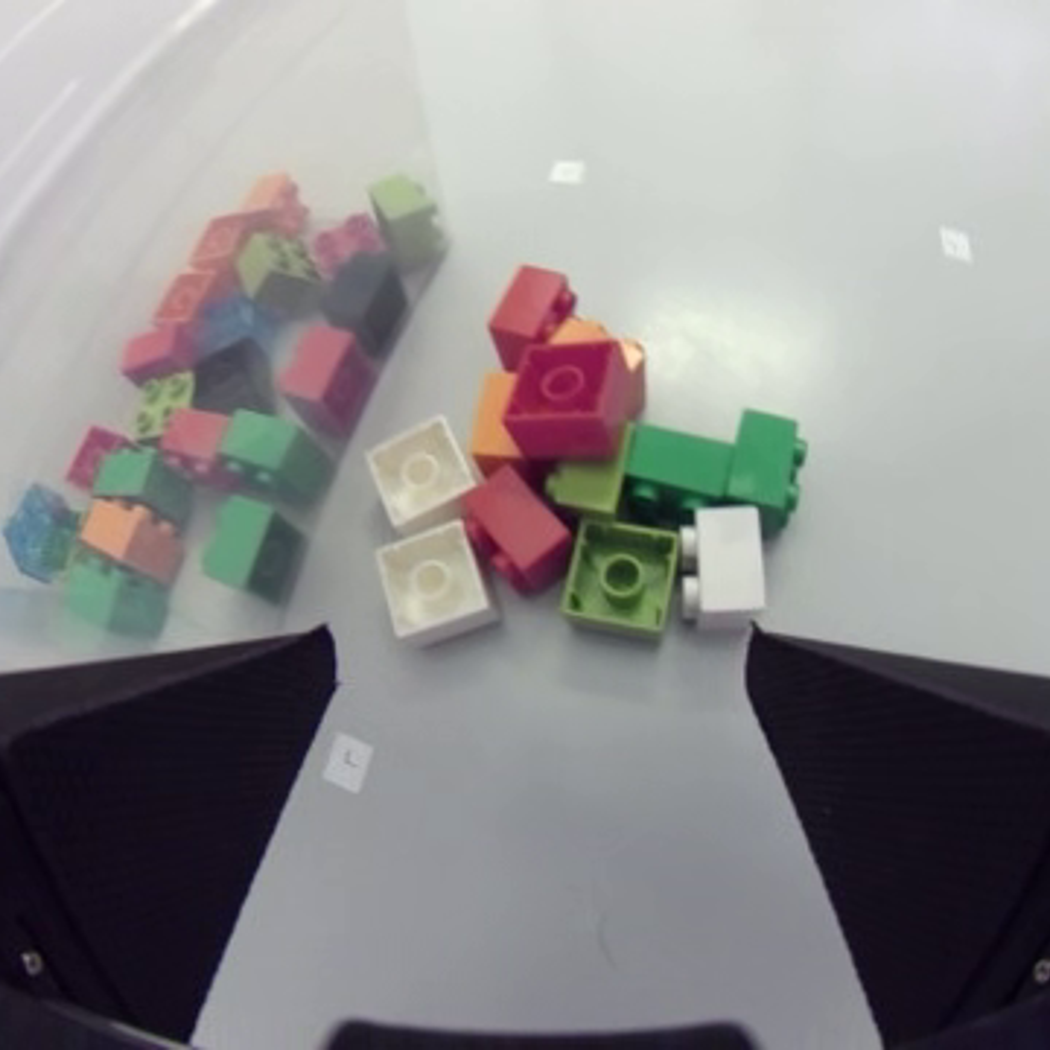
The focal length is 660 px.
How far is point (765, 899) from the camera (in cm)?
17.0
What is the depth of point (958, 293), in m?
0.245
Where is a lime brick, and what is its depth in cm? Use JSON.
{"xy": [619, 581], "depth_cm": 21.0}
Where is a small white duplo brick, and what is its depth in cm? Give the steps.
Position in the image: (724, 584)
Endpoints: (687, 570), (763, 567)
Span in pixels = √((763 − 687)² + (570 − 567)²) = 76 px
Physical span ≈ 2.3 cm
Distance from the camera = focal length × physical span ÷ span in pixels = 660 × 2.3 ÷ 76 = 20.0 cm
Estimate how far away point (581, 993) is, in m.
0.167
